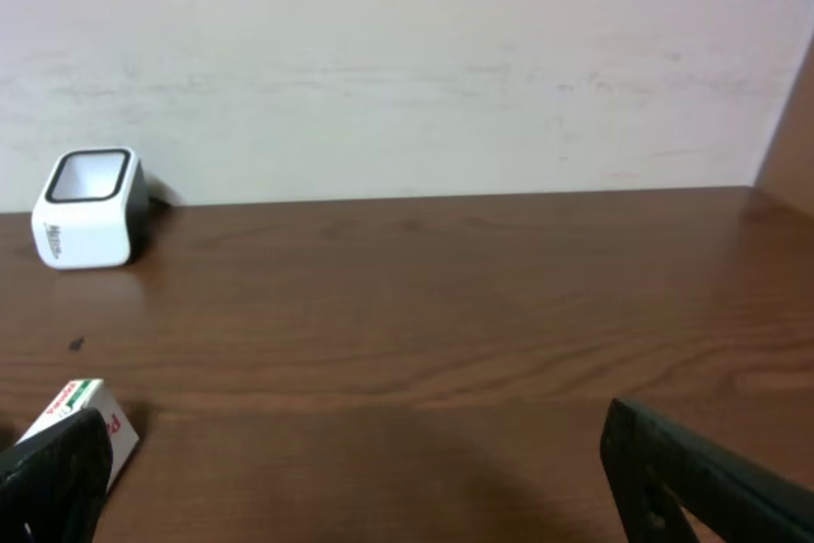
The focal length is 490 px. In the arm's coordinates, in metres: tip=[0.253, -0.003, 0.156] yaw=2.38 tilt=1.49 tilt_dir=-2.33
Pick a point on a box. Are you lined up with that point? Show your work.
Box: pixel (85, 392)
Spot straight below the gripper: below the image
Offset right in the image: about -0.148 m
Offset up in the image: about 0.130 m
Image right, in the arm's axes = (cos(yaw), sin(yaw)) = (cos(2.38), sin(2.38)) = (-0.724, 0.690)
Image up, in the arm's axes = (-sin(yaw), cos(yaw)) = (-0.690, -0.724)
Move = offset right * image right + offset up * image up = -0.148 * (-0.724, 0.690) + 0.130 * (-0.690, -0.724) = (0.017, -0.196) m
Target = tip + move = (0.253, -0.003) + (0.017, -0.196) = (0.270, -0.199) m
Length of the move = sqrt(0.017^2 + (-0.196)^2) = 0.197 m
Lined up (within 0.02 m)? 0.197 >= 0.02, so no
